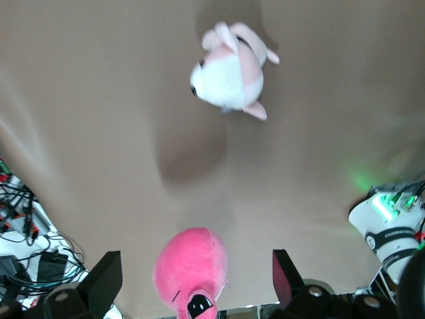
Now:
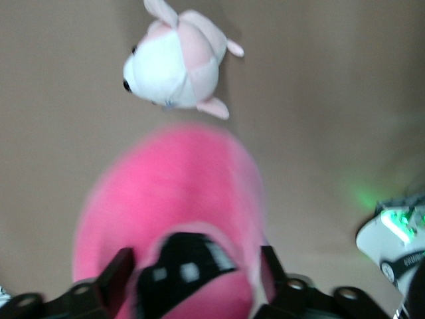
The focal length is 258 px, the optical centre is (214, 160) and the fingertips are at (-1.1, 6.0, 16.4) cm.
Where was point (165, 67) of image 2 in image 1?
[227, 82]
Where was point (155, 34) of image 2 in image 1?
[220, 54]
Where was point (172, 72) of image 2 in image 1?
[233, 86]
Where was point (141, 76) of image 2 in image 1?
[207, 87]
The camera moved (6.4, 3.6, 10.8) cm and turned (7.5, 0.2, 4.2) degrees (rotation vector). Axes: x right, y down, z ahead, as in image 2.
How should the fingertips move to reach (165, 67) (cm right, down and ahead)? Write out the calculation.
In image 1: (227, 82)
Lens distortion: small
With the camera's turn undone = (227, 82) rotated by (-7.5, -0.2, -4.2) degrees = (221, 117)
Shift in x = 221 − 165 = 56 px
Pixels from centre = 221 − 214 = 7 px
Depth = (focal length × move right − pixels from centre × move ahead) / shift = (258 × 6.4 − 7 × 10.8) / 56 = (1651.2 − 75.6) / 56 = 1575.6 / 56 = 28.1 cm
Right of the camera = (x − centre x) × depth / focal length = (165 − 214) × 28.1 / 258 = -5.3 cm
Down from the camera = (y − centre y) × depth / focal length = (67 − 160) × 28.1 / 258 = -10.1 cm
From the fingertips = (right, down, depth) − fingertips = (-5.3, -10.1, 28.1) − (-1.1, 6.0, 16.4) = (-4.2, -16.1, 11.7) cm
Between the fingers? no
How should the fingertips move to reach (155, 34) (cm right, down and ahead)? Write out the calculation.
In image 1: (220, 54)
Lens distortion: small
With the camera's turn undone = (220, 54) rotated by (-7.5, -0.2, -4.2) degrees = (213, 92)
Shift in x = 213 − 155 = 58 px
Pixels from centre = 213 − 214 = -1 px
Depth = (focal length × move right − pixels from centre × move ahead) / shift = (258 × 6.4 − (-1) × 10.8) / 58 = (1651.2 − (-10.8)) / 58 = 1662 / 58 = 28.7 cm
Right of the camera = (x − centre x) × depth / focal length = (155 − 214) × 28.7 / 258 = -6.6 cm
Down from the camera = (y − centre y) × depth / focal length = (34 − 160) × 28.7 / 258 = -14.0 cm
From the fingertips = (right, down, depth) − fingertips = (-6.6, -14.0, 28.7) − (-1.1, 6.0, 16.4) = (-5.5, -20.0, 12.3) cm
Between the fingers? no
